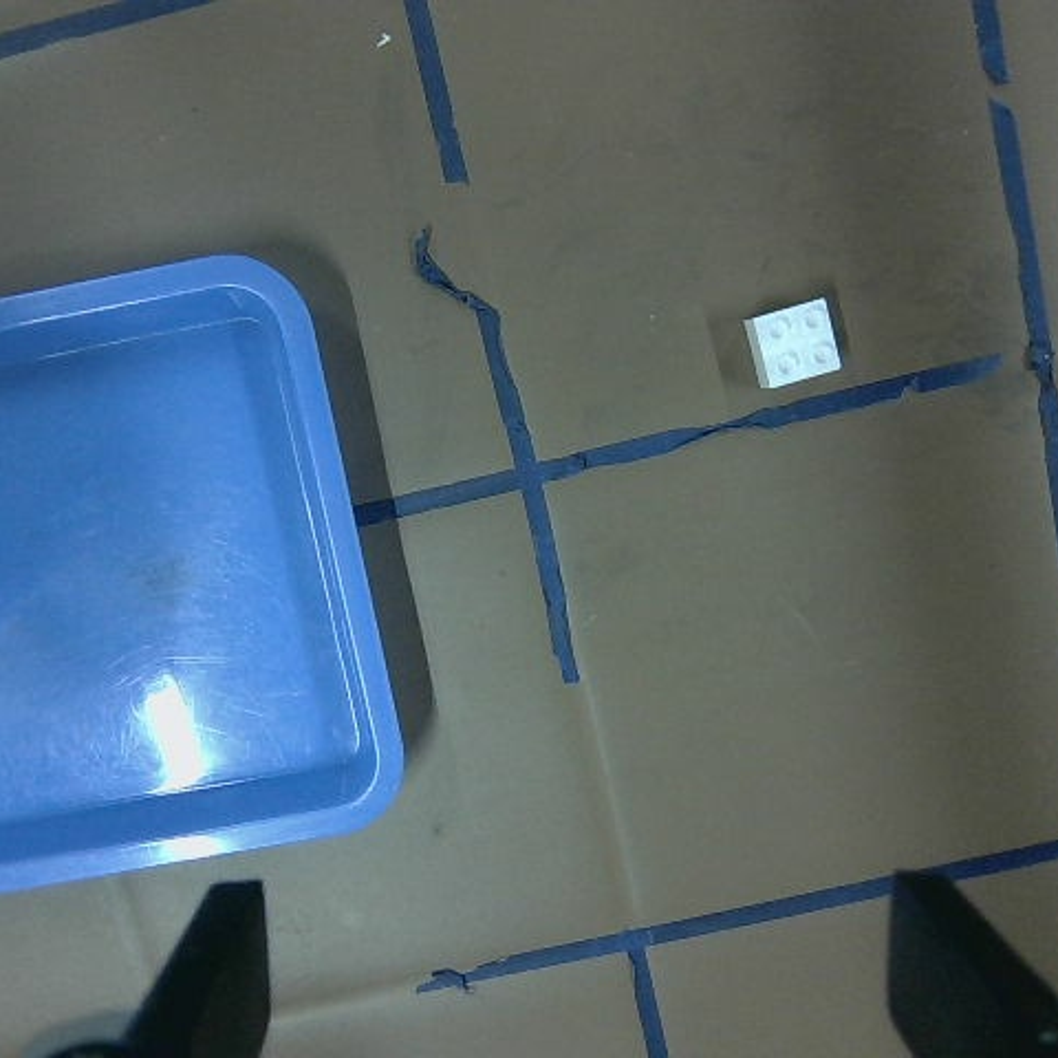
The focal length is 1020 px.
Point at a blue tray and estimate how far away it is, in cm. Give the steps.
Position in the image: (82, 638)
Edges: (1, 301), (101, 874)
Size in pixels = √((101 − 1)² + (874 − 301)²) = 582 px
True size ≈ 26.6 cm
Depth = focal length × true size / size in pixels = 1020 × 26.6 / 582 = 46.6 cm
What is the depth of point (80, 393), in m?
0.472
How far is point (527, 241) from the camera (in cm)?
45.8
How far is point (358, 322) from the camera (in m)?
0.465
